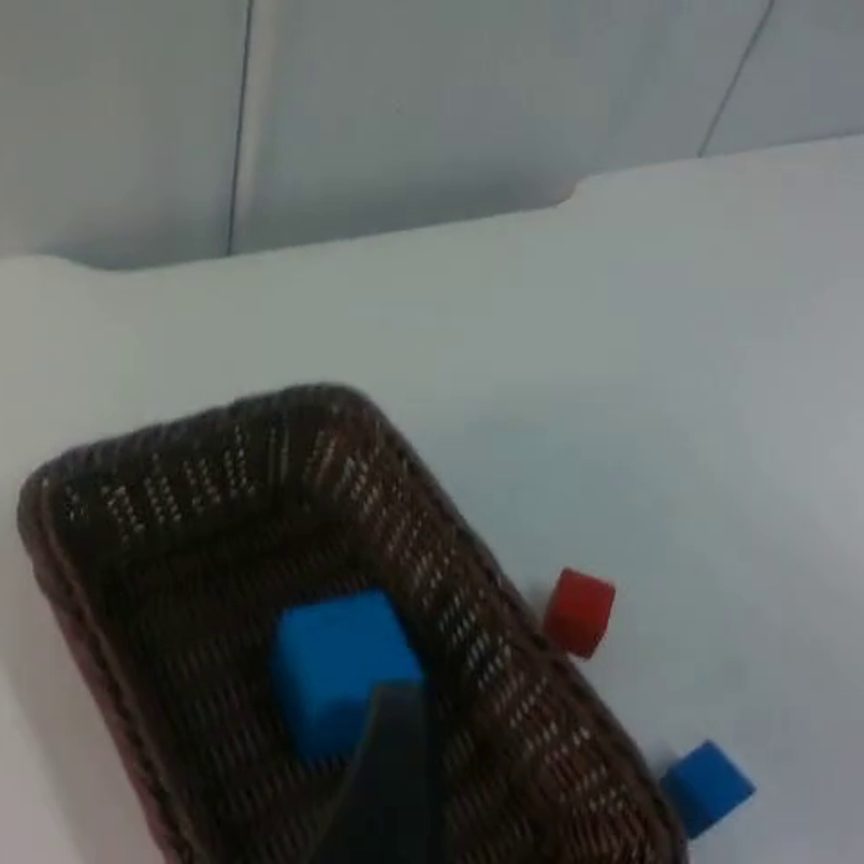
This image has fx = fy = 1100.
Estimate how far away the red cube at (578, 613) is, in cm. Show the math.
Actual size ≈ 3.0 cm
Edge pixels: (550, 604), (608, 624)
Size in pixels = √((608 − 550)² + (624 − 604)²) = 61 px
Depth = focal length × actual size ÷ size in pixels = 1100 × 3.0 ÷ 61 = 54.1 cm
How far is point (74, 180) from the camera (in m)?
0.68
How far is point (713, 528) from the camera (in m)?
0.64
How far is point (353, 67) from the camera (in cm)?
69.9
